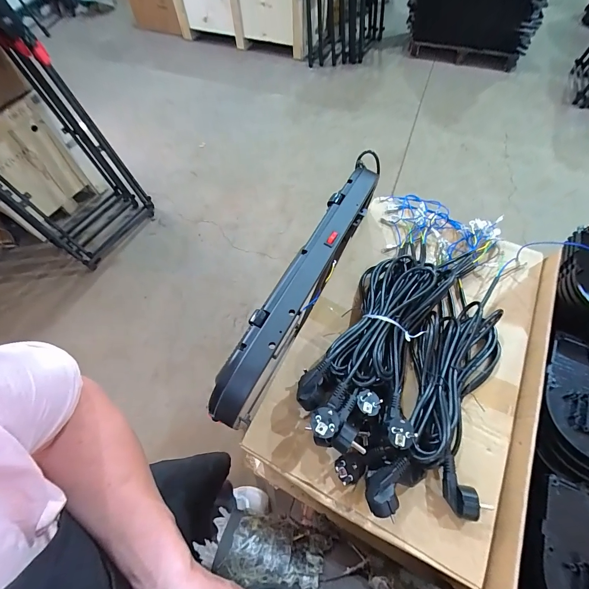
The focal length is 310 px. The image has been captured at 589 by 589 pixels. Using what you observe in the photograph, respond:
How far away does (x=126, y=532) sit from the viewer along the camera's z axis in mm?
328

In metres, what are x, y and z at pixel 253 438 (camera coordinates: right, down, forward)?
(-0.060, 0.209, 0.445)

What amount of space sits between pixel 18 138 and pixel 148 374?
4.471 ft

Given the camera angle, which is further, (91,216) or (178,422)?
(91,216)

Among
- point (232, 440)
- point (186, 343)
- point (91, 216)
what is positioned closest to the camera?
point (232, 440)

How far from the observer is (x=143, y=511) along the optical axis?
33.8 centimetres

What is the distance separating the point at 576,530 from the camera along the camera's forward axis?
0.407m

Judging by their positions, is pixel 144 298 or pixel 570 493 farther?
pixel 144 298

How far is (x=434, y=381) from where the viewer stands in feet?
1.453

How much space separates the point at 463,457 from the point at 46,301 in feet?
6.746

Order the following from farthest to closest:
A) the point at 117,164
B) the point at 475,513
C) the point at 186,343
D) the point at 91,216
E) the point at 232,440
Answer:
1. the point at 91,216
2. the point at 117,164
3. the point at 186,343
4. the point at 232,440
5. the point at 475,513

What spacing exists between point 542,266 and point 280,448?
0.553 m

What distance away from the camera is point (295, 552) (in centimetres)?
44.3

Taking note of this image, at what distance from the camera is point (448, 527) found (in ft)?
1.286

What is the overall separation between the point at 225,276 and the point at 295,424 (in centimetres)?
133.1

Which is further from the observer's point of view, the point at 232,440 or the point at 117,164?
the point at 117,164

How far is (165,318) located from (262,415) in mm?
1314

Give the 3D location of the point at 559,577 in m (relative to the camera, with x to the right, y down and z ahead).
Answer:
(0.325, 0.346, 0.377)

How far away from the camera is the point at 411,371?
0.504 m

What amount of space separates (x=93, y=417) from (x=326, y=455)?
12.03 inches

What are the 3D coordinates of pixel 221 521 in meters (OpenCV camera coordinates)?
(-0.113, 0.352, 0.477)

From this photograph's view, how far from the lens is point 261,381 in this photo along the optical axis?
0.483 meters

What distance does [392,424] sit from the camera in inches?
15.16
